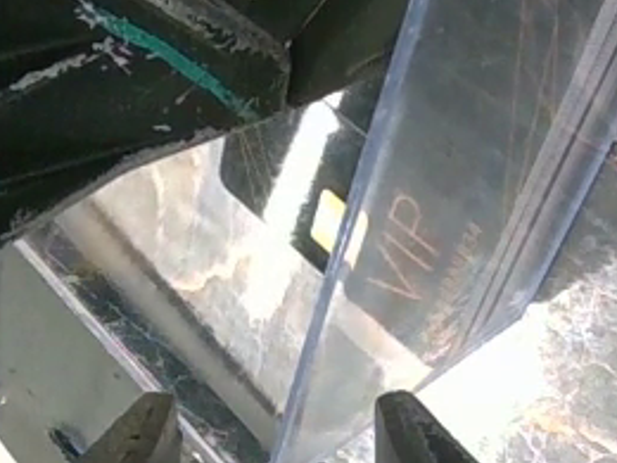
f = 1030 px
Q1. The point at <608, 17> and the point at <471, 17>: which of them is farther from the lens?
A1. point at <608, 17>

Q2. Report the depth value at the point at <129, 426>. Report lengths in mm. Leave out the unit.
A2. 123

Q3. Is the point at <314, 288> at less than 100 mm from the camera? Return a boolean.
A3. False

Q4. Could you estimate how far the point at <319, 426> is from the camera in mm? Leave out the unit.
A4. 131

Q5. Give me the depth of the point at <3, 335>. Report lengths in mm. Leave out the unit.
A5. 347

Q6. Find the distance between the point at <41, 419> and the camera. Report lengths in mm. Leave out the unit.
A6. 347

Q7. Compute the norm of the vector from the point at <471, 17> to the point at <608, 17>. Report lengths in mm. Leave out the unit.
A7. 31

